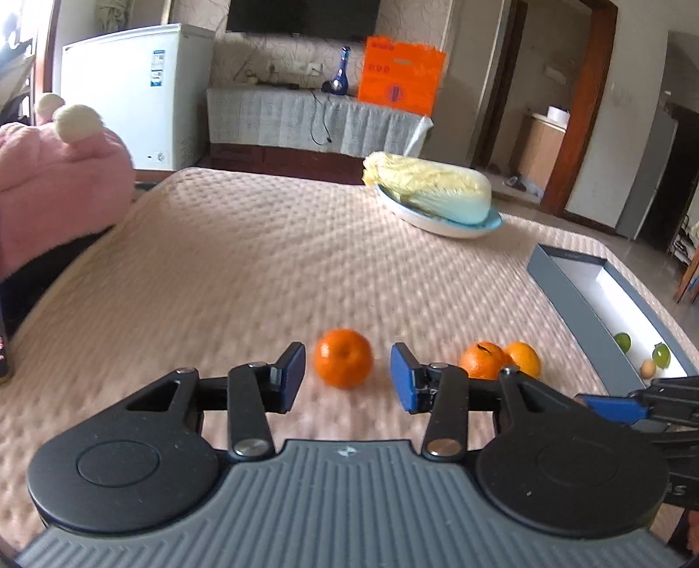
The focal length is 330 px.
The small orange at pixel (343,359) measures 39 mm across.
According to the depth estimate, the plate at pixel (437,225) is 411 mm from the camera.
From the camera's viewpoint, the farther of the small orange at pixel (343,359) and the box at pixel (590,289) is the box.
